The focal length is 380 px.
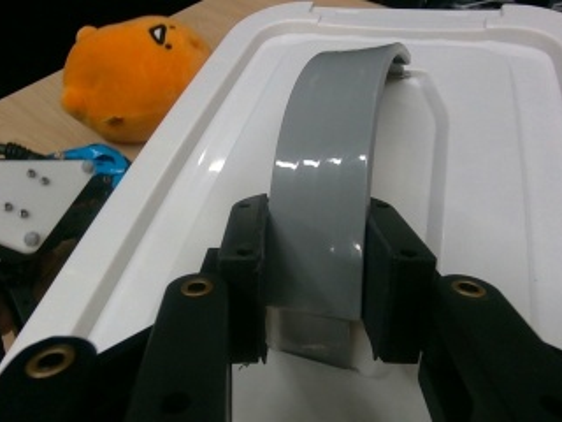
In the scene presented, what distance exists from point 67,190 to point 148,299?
14.4 centimetres

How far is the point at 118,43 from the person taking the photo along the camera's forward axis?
1.172ft

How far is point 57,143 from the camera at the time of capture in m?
0.432

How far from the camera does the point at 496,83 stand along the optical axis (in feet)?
0.595

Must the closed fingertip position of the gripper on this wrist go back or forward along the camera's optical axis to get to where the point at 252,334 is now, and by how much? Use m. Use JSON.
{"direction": "back", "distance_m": 0.036}

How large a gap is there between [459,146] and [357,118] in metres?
0.084

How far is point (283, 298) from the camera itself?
0.312 feet

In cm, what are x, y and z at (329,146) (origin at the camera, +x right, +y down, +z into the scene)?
(1.2, -1.6, 9.5)

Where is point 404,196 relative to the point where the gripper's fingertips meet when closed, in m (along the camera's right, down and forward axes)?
(0.039, -0.012, 0.027)

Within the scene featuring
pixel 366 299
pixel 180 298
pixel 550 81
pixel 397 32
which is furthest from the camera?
pixel 397 32

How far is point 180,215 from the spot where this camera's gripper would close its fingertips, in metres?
0.051

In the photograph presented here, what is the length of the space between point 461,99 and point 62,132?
1.428 feet

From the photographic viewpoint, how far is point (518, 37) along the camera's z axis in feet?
0.635

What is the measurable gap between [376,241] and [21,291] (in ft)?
0.717

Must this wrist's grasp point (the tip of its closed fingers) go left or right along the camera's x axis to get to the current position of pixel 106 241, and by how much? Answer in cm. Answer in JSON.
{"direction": "left", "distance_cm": 6.3}

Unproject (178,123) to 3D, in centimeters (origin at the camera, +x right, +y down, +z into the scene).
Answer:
(-4.7, -3.9, 17.2)

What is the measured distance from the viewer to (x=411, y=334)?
0.255 ft

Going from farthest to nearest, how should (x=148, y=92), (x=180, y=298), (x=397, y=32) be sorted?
1. (x=148, y=92)
2. (x=397, y=32)
3. (x=180, y=298)

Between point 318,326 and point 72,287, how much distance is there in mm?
73

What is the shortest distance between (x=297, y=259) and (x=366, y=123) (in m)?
0.038

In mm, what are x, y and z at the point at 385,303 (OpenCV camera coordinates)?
(21, 18, 76)

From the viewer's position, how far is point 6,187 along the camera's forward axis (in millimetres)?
194

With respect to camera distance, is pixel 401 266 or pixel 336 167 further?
pixel 336 167

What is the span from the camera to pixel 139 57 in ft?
1.145

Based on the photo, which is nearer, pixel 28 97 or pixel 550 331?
pixel 550 331

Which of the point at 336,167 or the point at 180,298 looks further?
the point at 336,167

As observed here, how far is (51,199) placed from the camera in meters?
0.211
